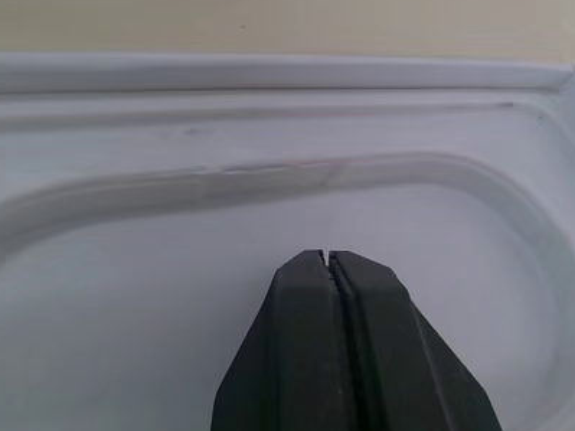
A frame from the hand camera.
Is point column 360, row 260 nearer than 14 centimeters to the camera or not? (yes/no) Yes.
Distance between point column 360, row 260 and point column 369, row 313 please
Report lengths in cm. 1.9
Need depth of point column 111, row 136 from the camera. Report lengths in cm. 9.8
